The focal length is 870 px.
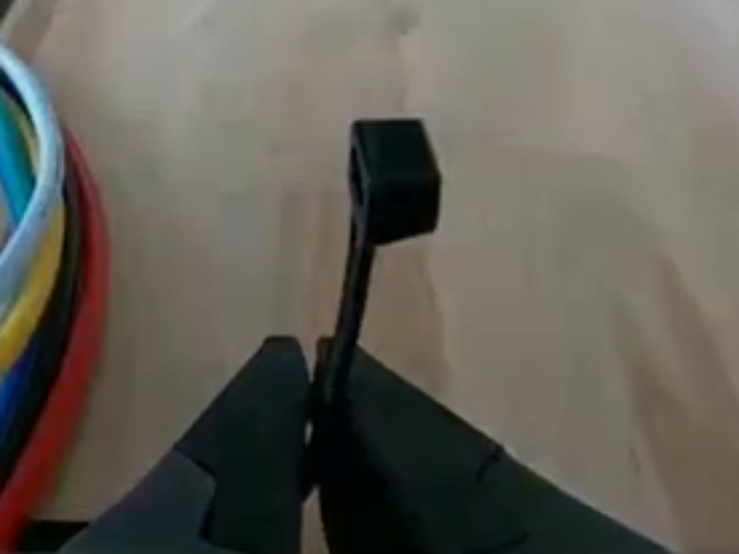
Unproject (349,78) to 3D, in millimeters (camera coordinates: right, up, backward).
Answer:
(-5, 48, -209)

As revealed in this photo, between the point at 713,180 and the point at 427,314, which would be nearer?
the point at 427,314

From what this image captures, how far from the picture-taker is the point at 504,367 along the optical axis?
15.3cm

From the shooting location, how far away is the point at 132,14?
22.4cm

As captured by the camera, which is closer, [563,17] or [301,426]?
[301,426]

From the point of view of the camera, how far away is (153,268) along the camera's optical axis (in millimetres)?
162

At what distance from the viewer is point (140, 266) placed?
0.532 feet

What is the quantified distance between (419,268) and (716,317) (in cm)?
5.2

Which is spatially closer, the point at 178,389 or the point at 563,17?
the point at 178,389

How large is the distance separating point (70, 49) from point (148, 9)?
27mm

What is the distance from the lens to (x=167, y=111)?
7.71 inches

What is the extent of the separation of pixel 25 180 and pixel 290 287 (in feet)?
0.18

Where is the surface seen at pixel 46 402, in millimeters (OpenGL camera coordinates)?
(-51, -20, -133)

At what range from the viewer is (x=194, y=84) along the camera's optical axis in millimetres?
204

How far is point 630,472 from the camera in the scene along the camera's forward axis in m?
0.14

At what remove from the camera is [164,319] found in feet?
0.51

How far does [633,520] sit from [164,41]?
155mm

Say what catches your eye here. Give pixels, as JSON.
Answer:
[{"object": "cables", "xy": [6, 338]}, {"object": "black zip tie", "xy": [360, 260]}]
